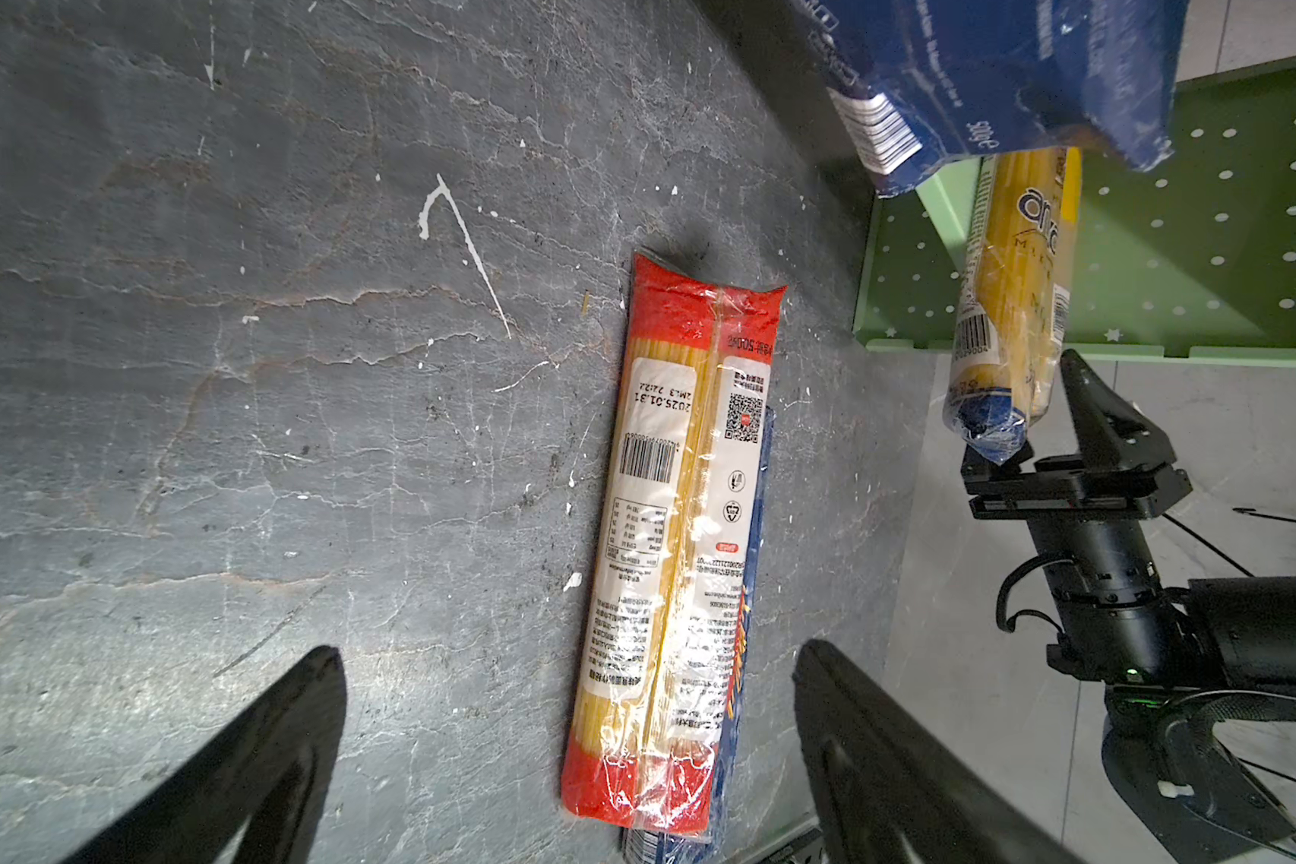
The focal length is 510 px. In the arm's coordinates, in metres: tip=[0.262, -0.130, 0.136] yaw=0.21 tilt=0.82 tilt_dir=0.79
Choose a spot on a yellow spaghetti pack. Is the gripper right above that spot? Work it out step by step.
Yellow spaghetti pack: at (1026, 197)
Spot straight below the gripper: (335, 521)
Gap right in the picture ~ 0.298 m
Gap up in the picture ~ 0.134 m
Picture right, in the arm's axes = (cos(yaw), sin(yaw)) = (cos(0.21), sin(0.21)) = (0.978, 0.208)
Picture up, in the arm's axes = (-sin(yaw), cos(yaw)) = (-0.208, 0.978)
Move = gap right * picture right + gap up * picture up = 0.298 * (0.978, 0.208) + 0.134 * (-0.208, 0.978) = (0.264, 0.193) m
New position = tip + move = (0.262, -0.130) + (0.264, 0.193) = (0.526, 0.063) m
Length of the move = sqrt(0.264**2 + 0.193**2) = 0.327 m
Lined up (within 0.02 m)? 0.327 >= 0.02, so no
